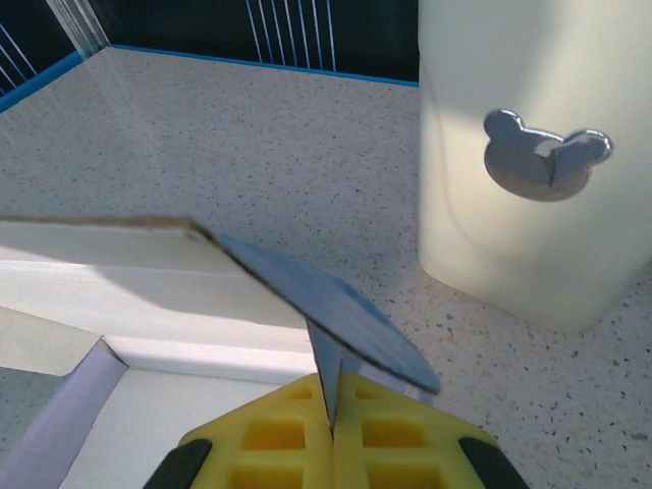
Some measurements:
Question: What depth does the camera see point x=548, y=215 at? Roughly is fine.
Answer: 17cm

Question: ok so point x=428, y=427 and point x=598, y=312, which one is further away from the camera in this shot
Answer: point x=598, y=312

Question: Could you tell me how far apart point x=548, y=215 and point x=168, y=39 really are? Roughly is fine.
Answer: 60cm

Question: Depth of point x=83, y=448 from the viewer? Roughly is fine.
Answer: 23cm

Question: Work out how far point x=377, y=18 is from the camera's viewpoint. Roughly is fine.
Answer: 43cm

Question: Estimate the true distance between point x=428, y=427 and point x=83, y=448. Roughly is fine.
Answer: 25cm

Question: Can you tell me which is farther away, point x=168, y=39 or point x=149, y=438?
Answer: point x=168, y=39

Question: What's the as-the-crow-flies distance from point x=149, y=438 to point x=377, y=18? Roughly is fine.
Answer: 44cm

